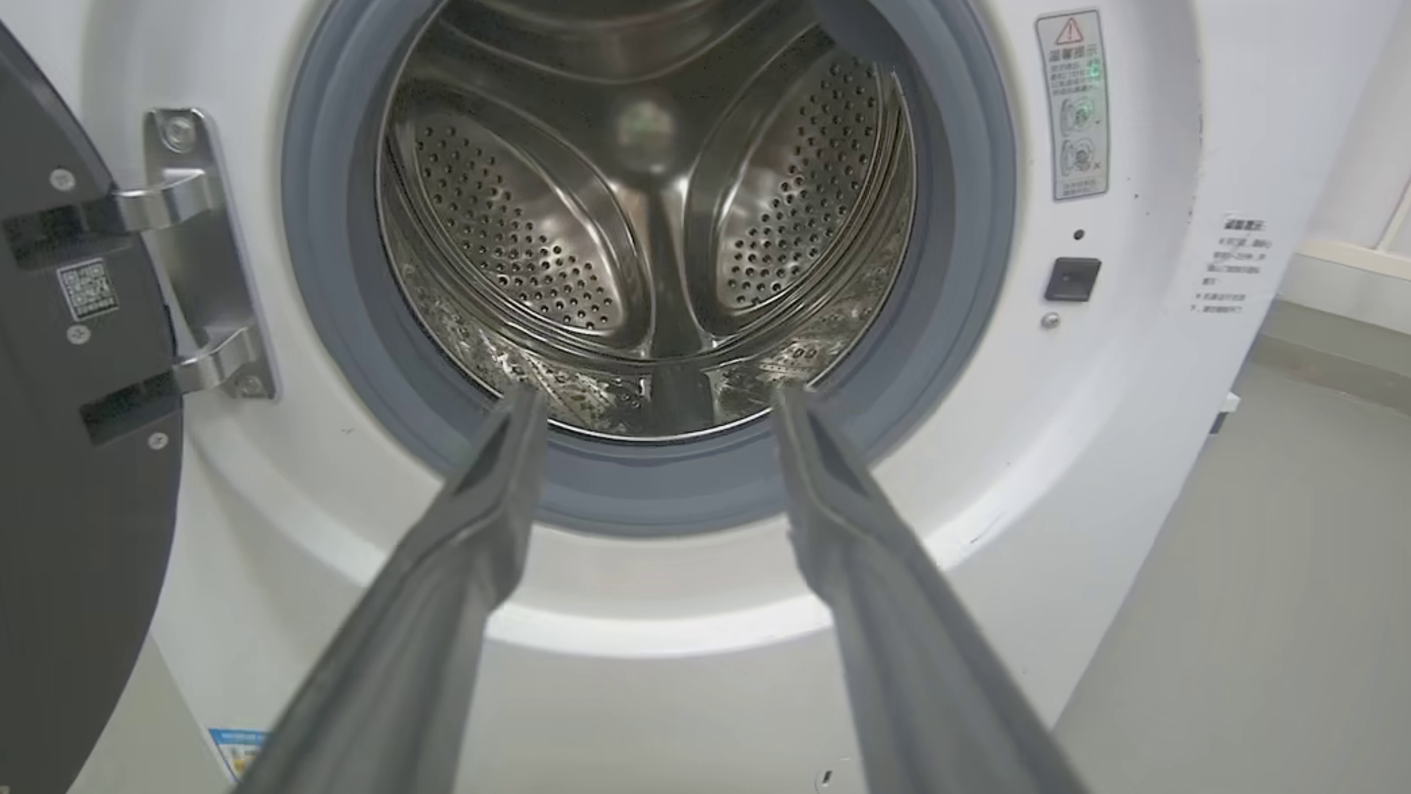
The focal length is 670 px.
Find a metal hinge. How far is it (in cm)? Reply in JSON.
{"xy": [175, 210], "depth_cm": 27.6}
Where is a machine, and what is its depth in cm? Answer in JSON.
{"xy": [295, 167], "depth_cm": 29.2}
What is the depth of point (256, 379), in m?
0.34
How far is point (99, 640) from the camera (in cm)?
28.2
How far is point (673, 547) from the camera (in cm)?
40.5
